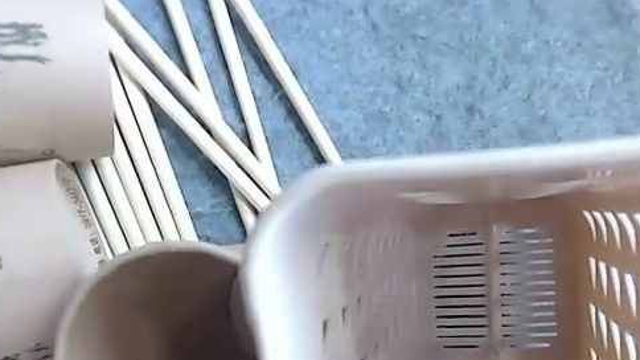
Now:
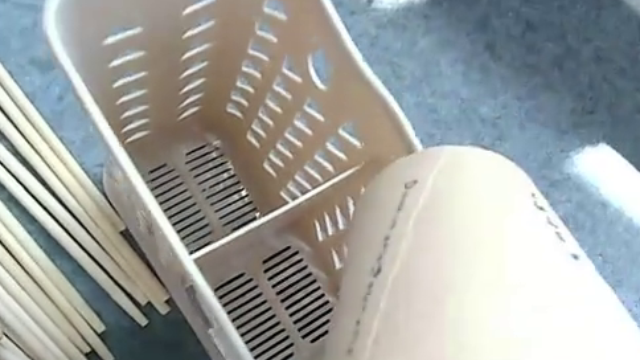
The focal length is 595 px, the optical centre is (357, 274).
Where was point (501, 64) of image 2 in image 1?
out of view
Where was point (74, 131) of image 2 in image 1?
[292, 160]
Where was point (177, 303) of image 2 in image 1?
out of view
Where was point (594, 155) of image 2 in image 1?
out of view
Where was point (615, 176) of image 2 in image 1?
out of view
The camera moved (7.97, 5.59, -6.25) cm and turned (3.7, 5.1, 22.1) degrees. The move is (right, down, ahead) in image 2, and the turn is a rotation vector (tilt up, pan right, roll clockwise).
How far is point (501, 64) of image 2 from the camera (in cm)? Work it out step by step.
Match in image 1: out of view, so can't triangulate
Depth by eye: about 36.4 cm
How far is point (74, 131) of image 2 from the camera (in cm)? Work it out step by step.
Match in image 1: (292, 160)
Lens distortion: small
Corrected for the turn = (292, 160) rotated by (-3.7, -5.1, -22.1) degrees = (208, 240)
Parallax in x = 208 - 74 = 134 px
Pixels from centre = 208 - 357 = -149 px
Depth = (focal length * move right - pixels from centre * move ahead) / parallax = (595 * 7.97 - (-149) * (-6.25)) / 134 = (4742.15 - 931.25) / 134 = 3810.9 / 134 = 28.4 cm
